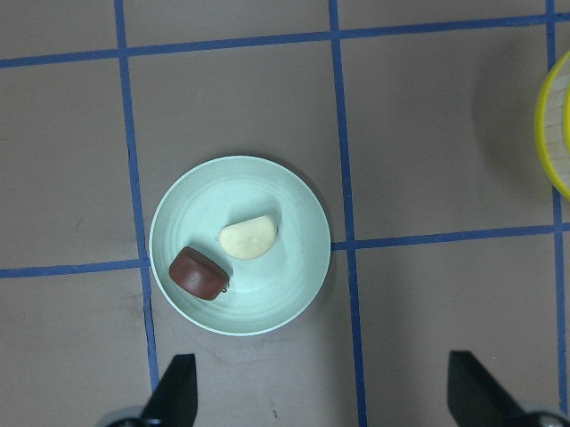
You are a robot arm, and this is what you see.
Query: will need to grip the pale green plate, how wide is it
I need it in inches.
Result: 7.9 in
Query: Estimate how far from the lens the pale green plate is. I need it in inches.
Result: 18.7 in
